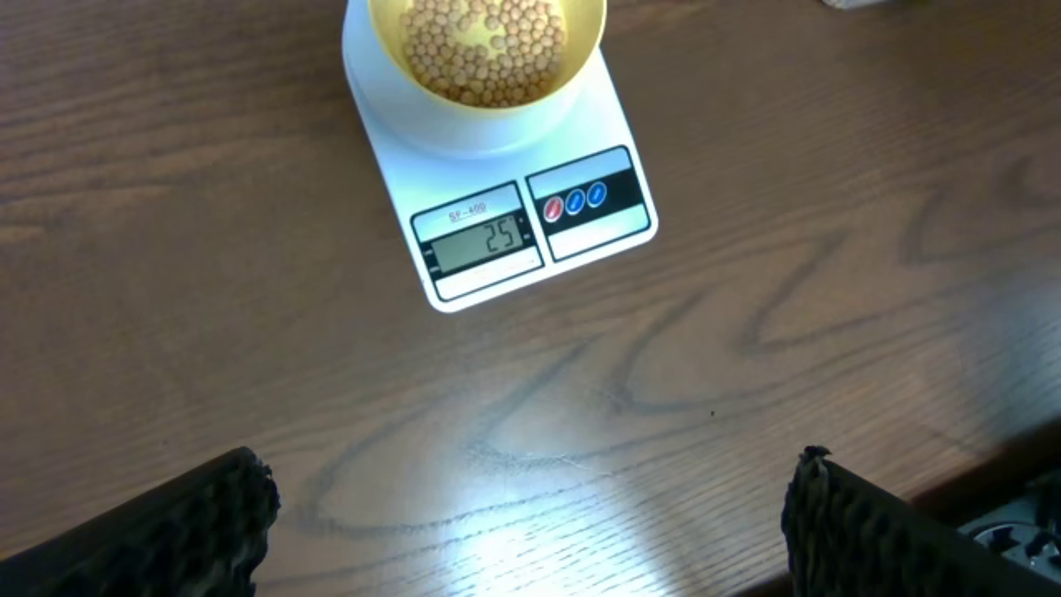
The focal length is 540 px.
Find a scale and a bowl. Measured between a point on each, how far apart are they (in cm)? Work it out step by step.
Scale: at (521, 198), depth: about 32.9 cm
Bowl: at (581, 42), depth: about 29.3 cm
Gap in the image plane: about 8.6 cm
Depth gap = 32.9 - 29.3 = 3.6 cm
Total distance = sqrt(gap in the image plane^2 + depth gap^2) = sqrt(8.6^2 + 3.6^2) = 9.3 cm
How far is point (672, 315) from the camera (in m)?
0.358
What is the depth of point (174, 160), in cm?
32.4
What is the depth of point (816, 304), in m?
0.371
